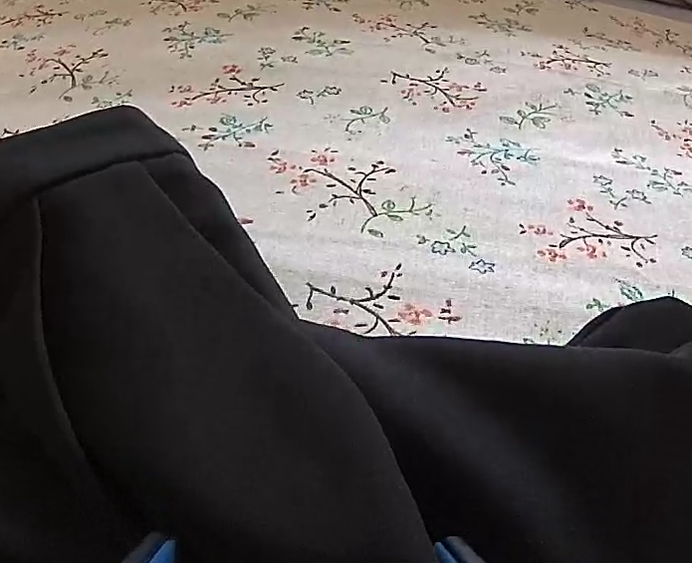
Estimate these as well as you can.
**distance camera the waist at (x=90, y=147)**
21.1cm

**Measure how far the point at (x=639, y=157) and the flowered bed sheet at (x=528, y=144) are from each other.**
5.9cm

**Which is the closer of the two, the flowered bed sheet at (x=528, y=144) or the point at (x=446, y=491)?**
the point at (x=446, y=491)

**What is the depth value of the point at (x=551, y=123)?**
37.3cm

